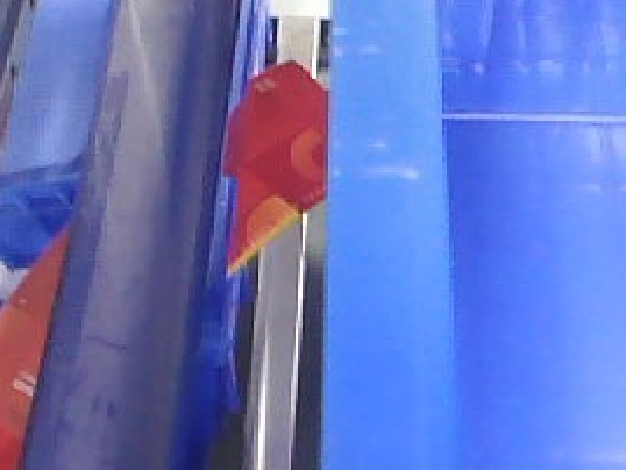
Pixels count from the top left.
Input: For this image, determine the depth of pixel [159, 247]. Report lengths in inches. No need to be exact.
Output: Roughly 13 in from the viewpoint.
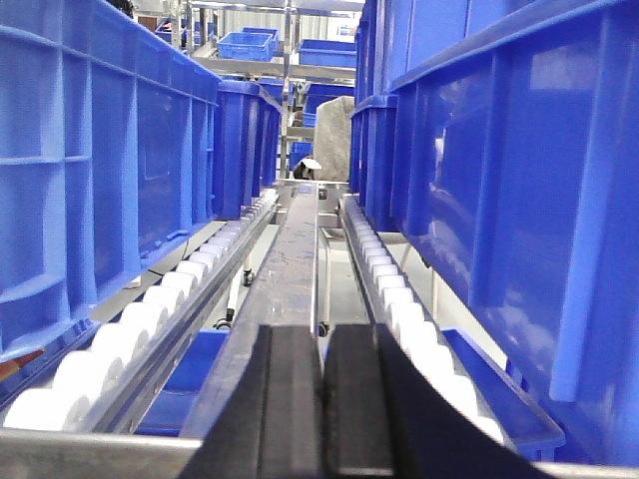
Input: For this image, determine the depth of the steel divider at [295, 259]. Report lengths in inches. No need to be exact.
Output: Roughly 15 in from the viewpoint.
